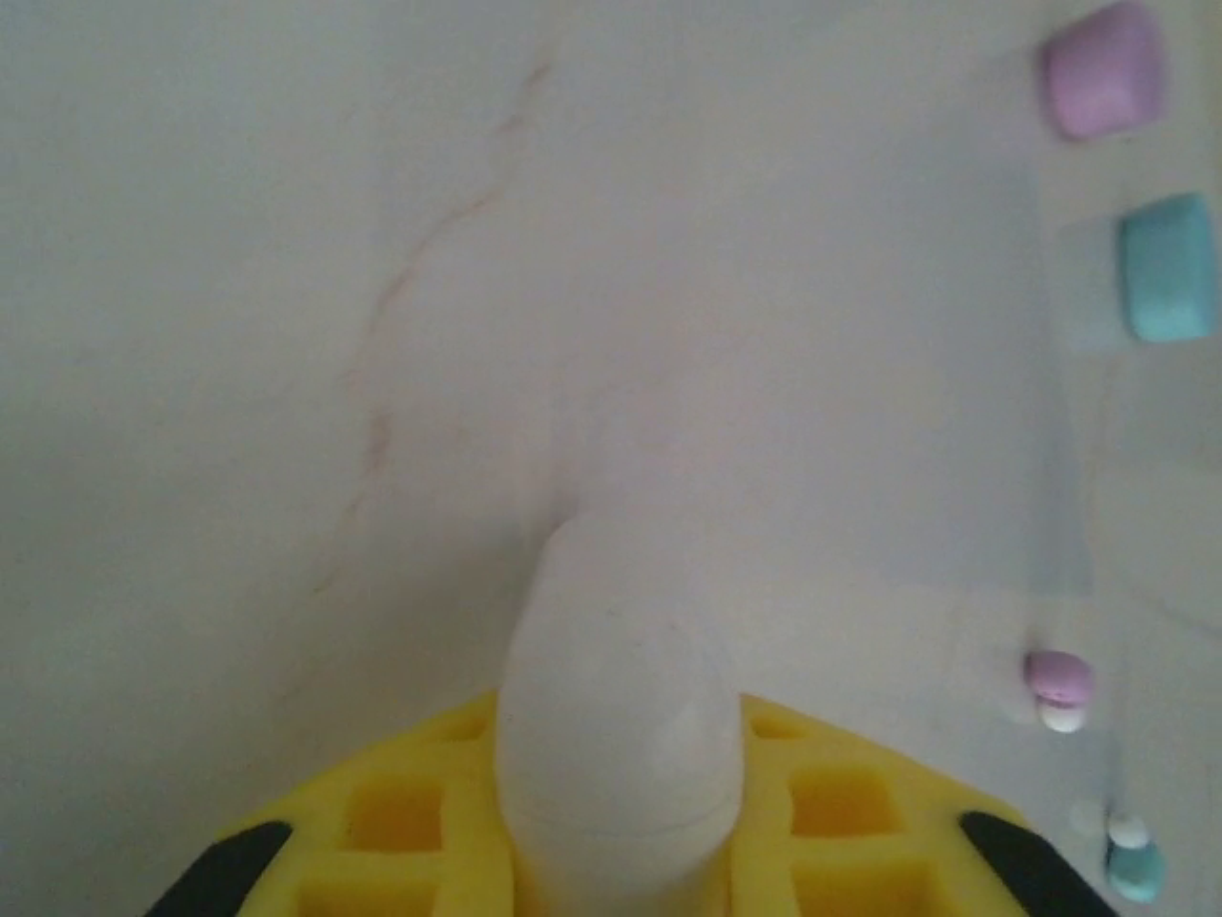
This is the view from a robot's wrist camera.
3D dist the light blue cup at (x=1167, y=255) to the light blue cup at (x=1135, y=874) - 229 millimetres
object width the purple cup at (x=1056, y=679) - 20 millimetres
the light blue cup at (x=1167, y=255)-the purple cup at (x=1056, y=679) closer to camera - The purple cup
